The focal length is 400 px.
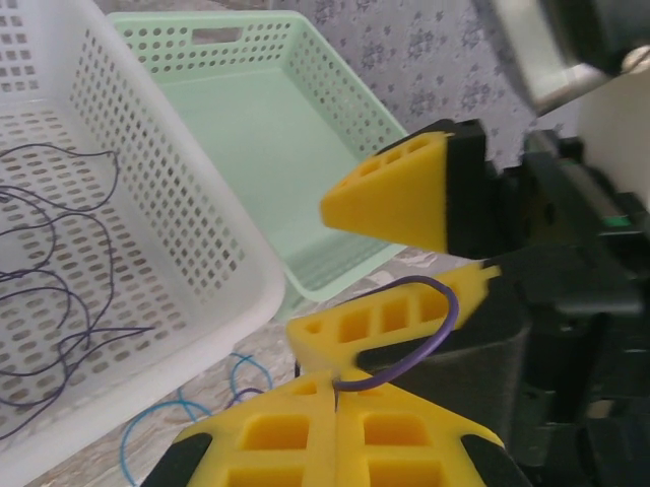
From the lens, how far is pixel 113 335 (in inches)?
11.91

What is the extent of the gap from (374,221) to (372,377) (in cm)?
11.0

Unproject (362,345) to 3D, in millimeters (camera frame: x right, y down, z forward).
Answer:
(8, 25, 98)

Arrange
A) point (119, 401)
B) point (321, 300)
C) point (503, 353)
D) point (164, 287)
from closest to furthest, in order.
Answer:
point (503, 353)
point (119, 401)
point (321, 300)
point (164, 287)

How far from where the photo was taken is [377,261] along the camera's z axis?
354 millimetres

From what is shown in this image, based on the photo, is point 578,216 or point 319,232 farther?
point 319,232

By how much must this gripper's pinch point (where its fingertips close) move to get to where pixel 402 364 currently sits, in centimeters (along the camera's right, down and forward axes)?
(1.3, -1.0, -1.2)

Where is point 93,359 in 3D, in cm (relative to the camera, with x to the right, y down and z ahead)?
(-17.3, 8.5, 28.9)

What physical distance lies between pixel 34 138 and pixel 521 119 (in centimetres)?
58.6

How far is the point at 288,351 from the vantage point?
0.36 metres

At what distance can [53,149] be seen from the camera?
0.36 metres

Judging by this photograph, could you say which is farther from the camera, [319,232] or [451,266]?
[451,266]

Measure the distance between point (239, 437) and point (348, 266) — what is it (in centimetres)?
37.0

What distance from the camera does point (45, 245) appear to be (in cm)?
31.4

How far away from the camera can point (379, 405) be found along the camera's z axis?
74 mm

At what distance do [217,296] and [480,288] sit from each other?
259 millimetres

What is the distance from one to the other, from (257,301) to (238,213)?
6.7 centimetres

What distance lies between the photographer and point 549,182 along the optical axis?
0.374 ft

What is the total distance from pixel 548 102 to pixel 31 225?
367 millimetres

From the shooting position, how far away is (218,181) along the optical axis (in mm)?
295

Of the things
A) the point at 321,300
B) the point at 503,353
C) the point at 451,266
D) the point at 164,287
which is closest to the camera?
the point at 503,353

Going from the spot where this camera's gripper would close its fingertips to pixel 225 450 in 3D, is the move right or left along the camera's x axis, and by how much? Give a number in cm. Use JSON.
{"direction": "left", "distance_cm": 1.7}

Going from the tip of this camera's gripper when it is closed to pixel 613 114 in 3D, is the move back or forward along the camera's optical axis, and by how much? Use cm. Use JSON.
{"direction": "forward", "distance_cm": 2.0}

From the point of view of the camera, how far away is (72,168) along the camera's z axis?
35.6cm

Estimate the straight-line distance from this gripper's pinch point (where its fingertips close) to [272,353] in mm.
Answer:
275

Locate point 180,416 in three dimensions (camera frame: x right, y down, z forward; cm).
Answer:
(-11.4, 13.1, 30.0)

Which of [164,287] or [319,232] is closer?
[164,287]
